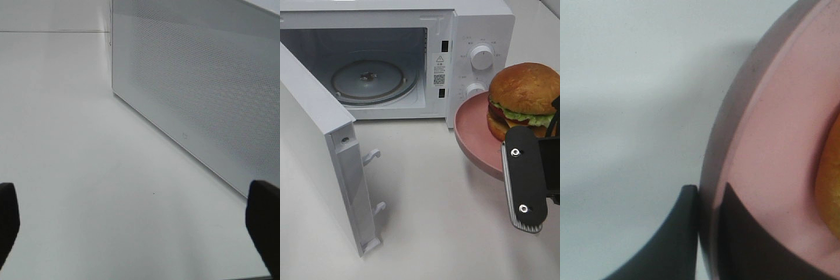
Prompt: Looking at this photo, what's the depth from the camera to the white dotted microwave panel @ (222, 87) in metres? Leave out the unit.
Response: 0.295

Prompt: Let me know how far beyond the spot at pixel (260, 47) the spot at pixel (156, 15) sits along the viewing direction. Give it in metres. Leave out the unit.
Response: 0.070

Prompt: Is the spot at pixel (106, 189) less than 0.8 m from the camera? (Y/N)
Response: Y

